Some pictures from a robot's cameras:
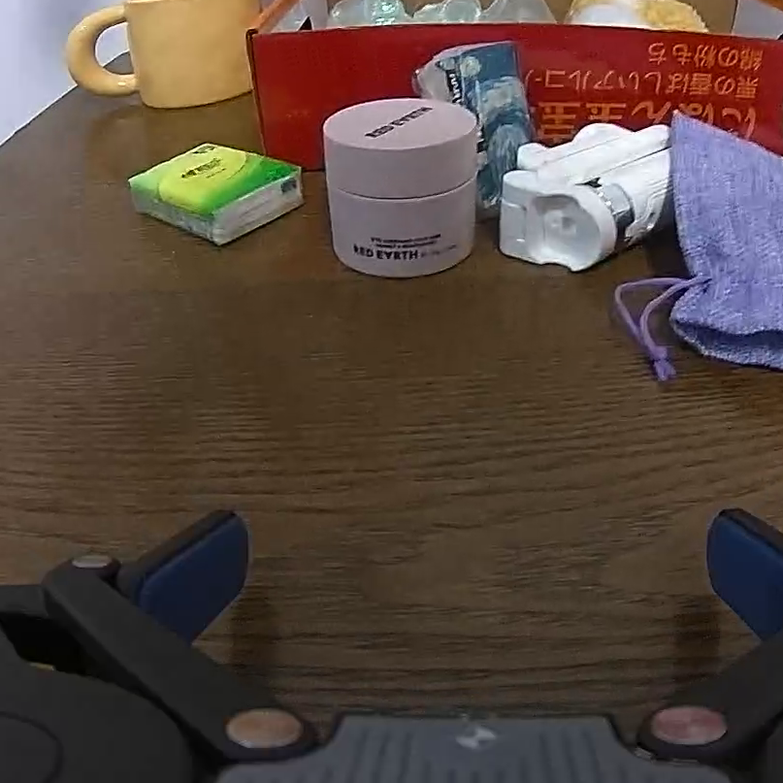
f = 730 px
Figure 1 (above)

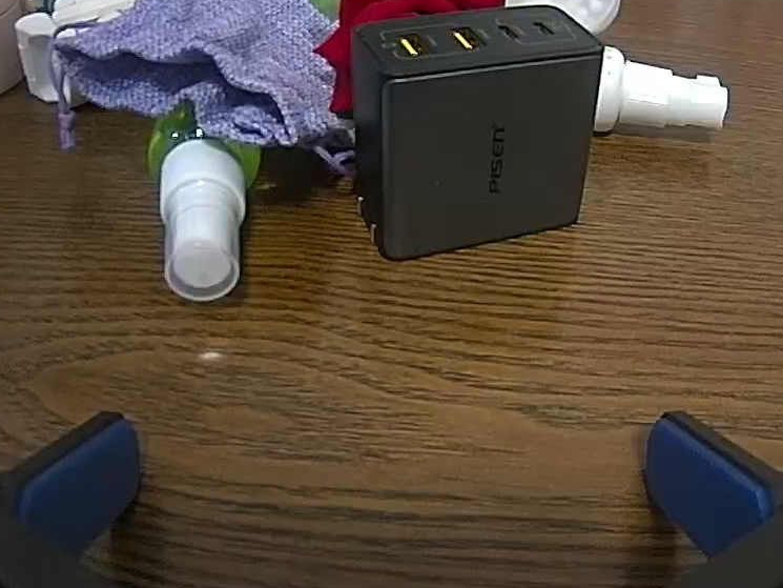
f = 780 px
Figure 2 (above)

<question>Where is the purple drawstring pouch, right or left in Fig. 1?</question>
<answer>right</answer>
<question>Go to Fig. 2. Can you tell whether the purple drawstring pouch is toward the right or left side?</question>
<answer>left</answer>
